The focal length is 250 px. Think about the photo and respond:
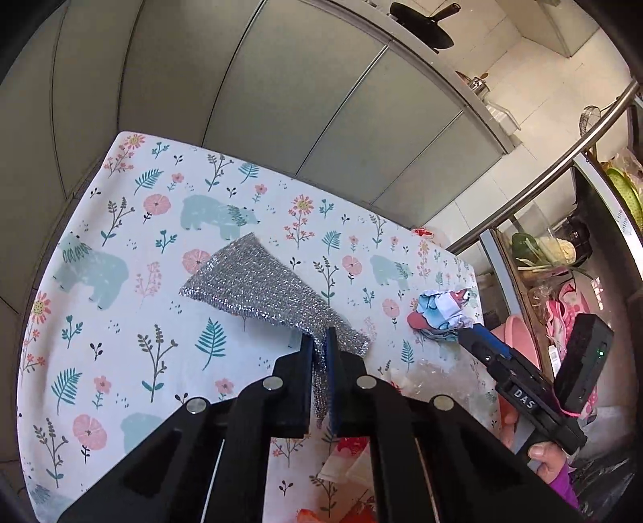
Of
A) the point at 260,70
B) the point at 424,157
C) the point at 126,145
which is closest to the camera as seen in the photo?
the point at 126,145

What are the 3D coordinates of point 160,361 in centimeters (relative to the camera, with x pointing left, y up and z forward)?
(9.3, -5.1, 11.7)

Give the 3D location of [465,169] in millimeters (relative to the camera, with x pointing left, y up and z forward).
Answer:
(-694, 493, 954)

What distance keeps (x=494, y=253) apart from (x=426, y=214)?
72.9 cm

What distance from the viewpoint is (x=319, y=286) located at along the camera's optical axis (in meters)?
0.204

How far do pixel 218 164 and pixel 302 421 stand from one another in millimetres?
214

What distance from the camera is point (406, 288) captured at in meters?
0.267

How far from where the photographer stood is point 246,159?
86.1 centimetres

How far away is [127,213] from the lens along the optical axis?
0.142 metres

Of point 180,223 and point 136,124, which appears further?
point 136,124

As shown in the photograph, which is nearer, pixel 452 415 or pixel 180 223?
pixel 452 415

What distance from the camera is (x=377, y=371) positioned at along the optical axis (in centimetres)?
19.4

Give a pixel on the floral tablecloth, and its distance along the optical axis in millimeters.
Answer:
(121, 225), 135 millimeters

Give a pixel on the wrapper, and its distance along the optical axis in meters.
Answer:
(440, 312), 0.210 meters

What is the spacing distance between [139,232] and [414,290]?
0.911 ft

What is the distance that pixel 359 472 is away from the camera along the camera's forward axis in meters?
0.113

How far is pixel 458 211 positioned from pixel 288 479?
4.302ft

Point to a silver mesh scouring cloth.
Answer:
(257, 290)

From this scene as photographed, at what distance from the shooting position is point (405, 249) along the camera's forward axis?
0.293 meters

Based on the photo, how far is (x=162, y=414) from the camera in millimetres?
102
